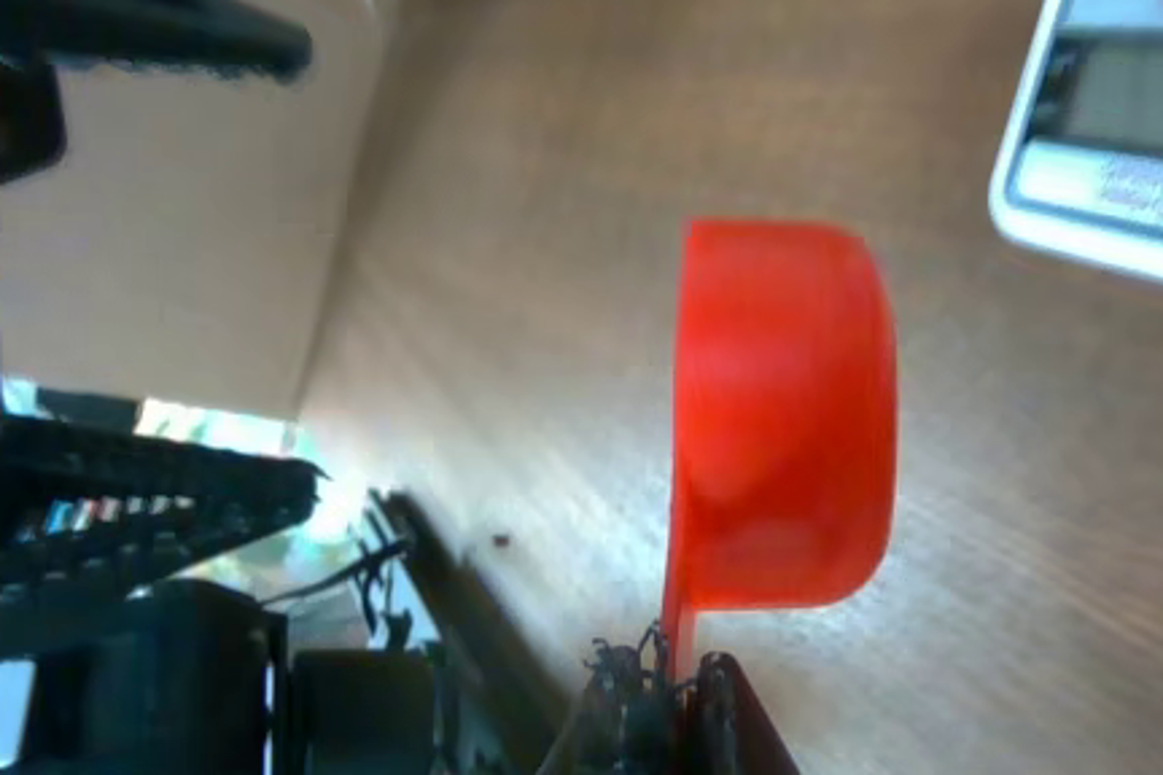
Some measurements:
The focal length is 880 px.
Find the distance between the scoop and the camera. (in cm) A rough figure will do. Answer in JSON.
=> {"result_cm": 10}
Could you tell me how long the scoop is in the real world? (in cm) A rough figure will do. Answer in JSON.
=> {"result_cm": 5}
